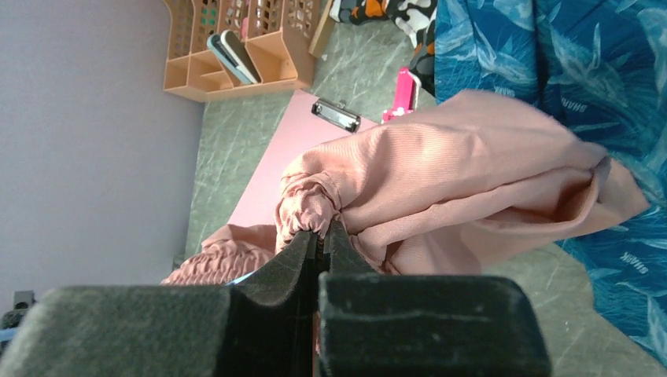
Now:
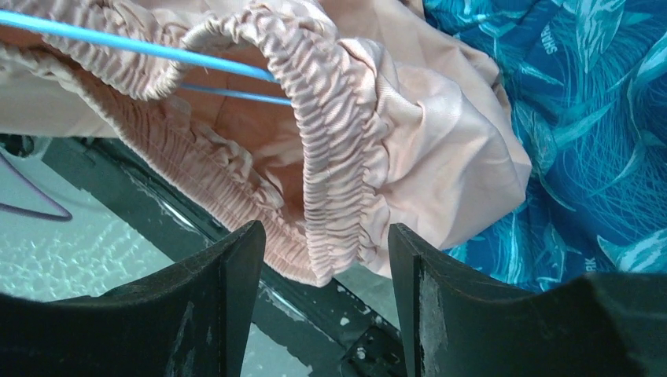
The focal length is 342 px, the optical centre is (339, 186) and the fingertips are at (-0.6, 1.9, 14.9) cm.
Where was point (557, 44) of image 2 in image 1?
[582, 103]
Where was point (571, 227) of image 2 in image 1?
out of view
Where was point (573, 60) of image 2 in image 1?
[607, 106]
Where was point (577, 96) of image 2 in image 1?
[637, 125]
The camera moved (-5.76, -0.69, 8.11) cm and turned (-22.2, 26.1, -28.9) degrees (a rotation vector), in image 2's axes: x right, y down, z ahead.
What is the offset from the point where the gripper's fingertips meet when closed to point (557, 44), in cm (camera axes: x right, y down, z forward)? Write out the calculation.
Same point in image 1: (582, 103)
Lens distortion: small
With the camera's turn undone = (582, 103) rotated by (22.2, -26.1, 28.9) degrees = (450, 68)
Parallax in x = 450 - 557 = -107 px
Pixels from centre = 450 - 339 = 111 px
Depth = (focal length × move right - pixels from centre × move ahead) / parallax = (342 × (-5.76) - 111 × 8.11) / (-107) = (-1969.92 - 900.21) / (-107) = -2870.13 / (-107) = 26.8 cm
Right of the camera ≈ 17.3 cm
Down from the camera ≈ -11.3 cm
From the fingertips = (right, down, depth) - fingertips = (17.3, -11.3, 26.8) - (-0.6, 1.9, 14.9) = (17.9, -13.2, 11.9) cm
Between the fingers? no
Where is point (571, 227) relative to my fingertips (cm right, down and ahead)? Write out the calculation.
Same point in image 1: out of view, so can't triangulate
Estimated depth ≈ 24.7 cm
Right of the camera = (x - centre x) × depth / focal length = (571 - 339) × 24.7 / 342 = 16.8 cm
Down from the camera = (y - centre y) × depth / focal length = (227 - 186) × 24.7 / 342 = 3.0 cm
From the fingertips = (right, down, depth) - fingertips = (16.8, 3.0, 24.7) - (-0.6, 1.9, 14.9) = (17.4, 1.1, 9.8) cm
Between the fingers? no
